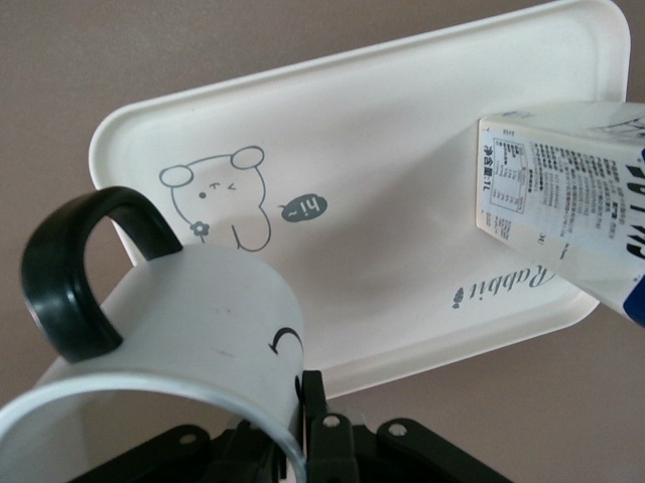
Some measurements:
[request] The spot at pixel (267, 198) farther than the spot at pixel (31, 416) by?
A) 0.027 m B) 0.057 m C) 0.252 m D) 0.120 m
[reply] D
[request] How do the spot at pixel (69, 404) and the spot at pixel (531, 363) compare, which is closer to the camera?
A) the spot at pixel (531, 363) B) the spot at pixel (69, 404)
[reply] B
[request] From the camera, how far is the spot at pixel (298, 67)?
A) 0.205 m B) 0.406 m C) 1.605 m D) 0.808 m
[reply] A
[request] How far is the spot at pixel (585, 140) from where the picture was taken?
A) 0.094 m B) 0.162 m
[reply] B
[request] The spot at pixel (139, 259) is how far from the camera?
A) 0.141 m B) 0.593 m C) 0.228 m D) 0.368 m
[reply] C
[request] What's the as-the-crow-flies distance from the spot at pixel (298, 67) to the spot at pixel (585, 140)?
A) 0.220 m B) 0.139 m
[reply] B
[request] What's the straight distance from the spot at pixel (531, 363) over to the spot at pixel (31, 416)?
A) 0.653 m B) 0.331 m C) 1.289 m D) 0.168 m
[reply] B
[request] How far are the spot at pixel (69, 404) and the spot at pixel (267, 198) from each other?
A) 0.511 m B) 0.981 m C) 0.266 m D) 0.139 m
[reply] D
